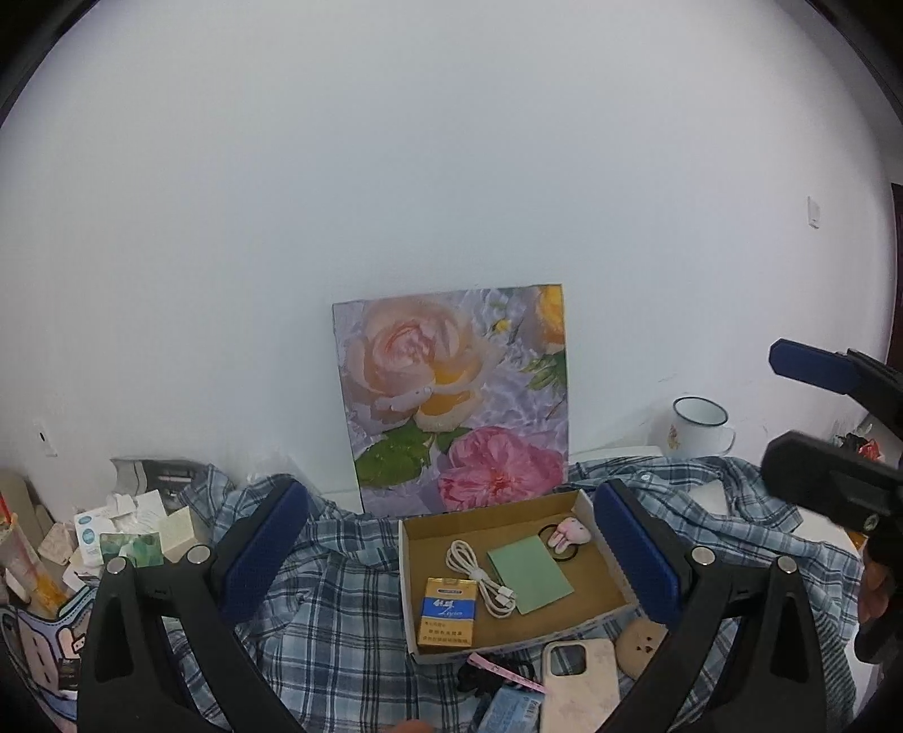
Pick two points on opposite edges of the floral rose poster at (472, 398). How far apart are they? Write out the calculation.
Physical size ≈ 29.7 cm
Opposite edges: (345, 411), (566, 390)
Size in pixels = √((566 − 345)² + (411 − 390)²) = 222 px
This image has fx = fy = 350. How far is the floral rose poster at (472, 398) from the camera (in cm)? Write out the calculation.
Depth = focal length × physical size / size in pixels = 350 × 29.7 / 222 = 46.8 cm
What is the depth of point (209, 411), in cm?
44.0
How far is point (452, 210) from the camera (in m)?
0.405
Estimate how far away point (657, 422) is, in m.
0.592
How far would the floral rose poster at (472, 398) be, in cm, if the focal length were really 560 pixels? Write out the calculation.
Depth = focal length × physical size / size in pixels = 560 × 29.7 / 222 = 74.9 cm
